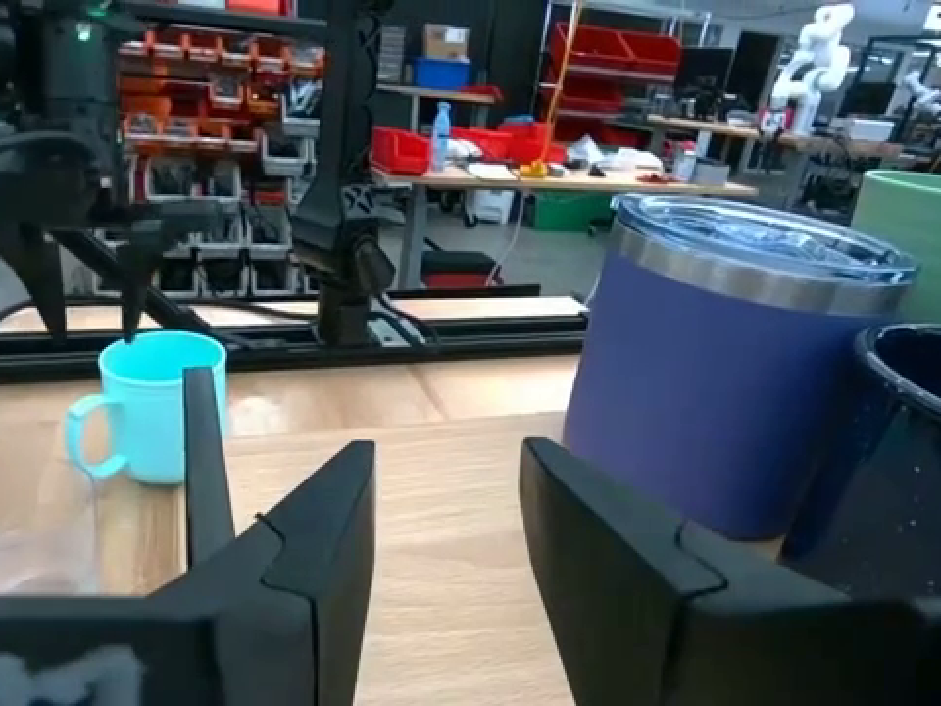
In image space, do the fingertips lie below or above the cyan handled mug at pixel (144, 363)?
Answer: below
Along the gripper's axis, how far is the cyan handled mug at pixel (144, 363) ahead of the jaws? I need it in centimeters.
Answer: approximately 34.3 centimeters
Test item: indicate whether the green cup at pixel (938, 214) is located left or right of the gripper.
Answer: right
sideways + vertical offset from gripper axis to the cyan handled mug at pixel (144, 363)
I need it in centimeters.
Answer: left by 19.0 centimeters, then down by 11.6 centimeters
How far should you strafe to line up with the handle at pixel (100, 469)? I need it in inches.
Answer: left by 8.2 inches
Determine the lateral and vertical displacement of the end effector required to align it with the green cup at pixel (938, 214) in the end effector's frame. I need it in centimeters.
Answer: right by 20.0 centimeters, then up by 2.2 centimeters
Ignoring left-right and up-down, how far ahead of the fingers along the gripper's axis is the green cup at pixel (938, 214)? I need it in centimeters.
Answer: approximately 14.7 centimeters
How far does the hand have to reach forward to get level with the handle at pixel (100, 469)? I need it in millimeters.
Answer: approximately 288 millimeters
